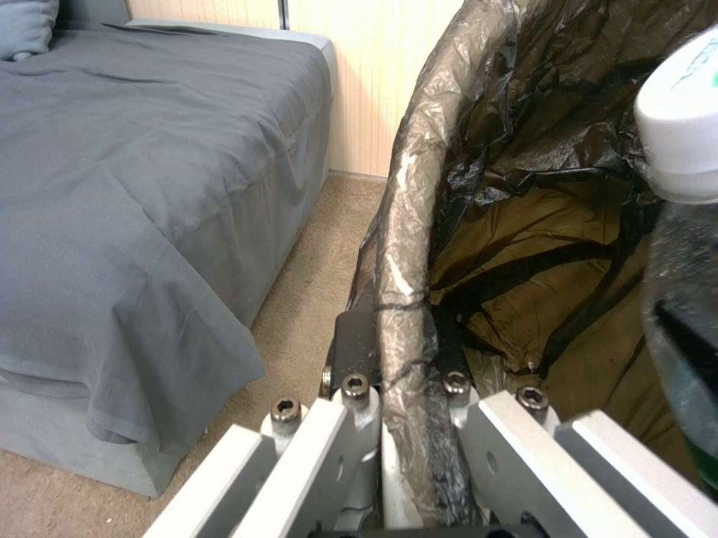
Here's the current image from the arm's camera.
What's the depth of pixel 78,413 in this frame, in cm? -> 39 cm.
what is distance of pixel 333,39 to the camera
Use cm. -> 92 cm.
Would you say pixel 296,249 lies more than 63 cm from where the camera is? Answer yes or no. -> Yes.
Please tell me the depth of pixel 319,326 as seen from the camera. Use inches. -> 27 in.
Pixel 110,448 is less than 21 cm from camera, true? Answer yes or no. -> No.
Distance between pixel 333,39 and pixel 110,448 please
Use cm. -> 80 cm.
